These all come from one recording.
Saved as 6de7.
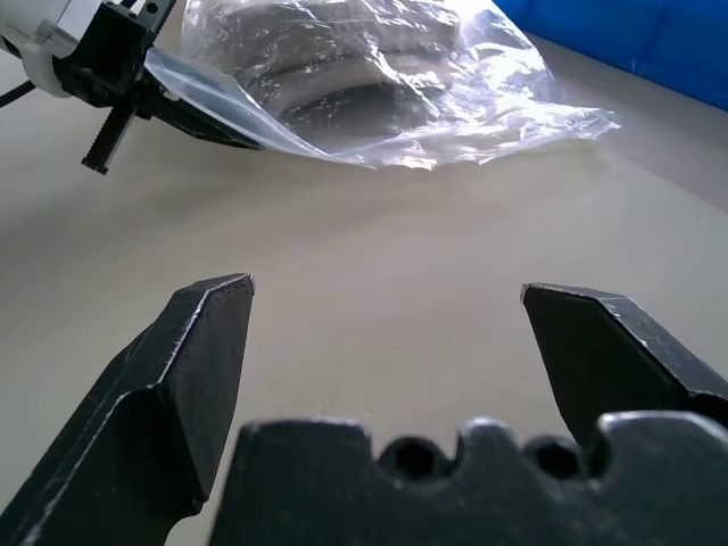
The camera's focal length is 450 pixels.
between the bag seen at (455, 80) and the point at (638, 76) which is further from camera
point at (638, 76)

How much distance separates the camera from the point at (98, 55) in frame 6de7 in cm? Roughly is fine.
22

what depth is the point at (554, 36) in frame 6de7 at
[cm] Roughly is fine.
39

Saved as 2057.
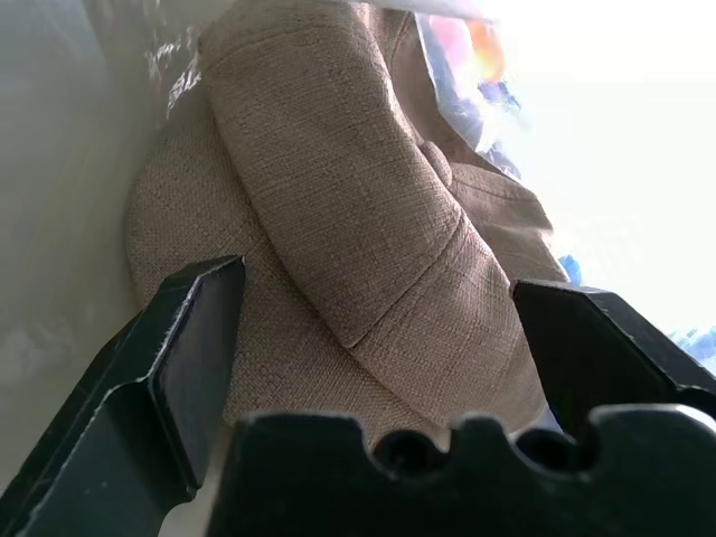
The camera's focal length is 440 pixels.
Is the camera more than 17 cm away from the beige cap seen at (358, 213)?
no

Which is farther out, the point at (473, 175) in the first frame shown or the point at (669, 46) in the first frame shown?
point at (669, 46) in the first frame shown

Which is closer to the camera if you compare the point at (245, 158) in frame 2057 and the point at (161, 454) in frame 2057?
point at (161, 454) in frame 2057

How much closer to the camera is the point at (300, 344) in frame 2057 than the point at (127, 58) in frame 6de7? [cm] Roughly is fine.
12

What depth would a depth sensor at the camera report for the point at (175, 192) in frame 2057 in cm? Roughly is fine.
10

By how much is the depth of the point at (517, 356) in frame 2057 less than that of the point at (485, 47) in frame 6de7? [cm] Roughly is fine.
20

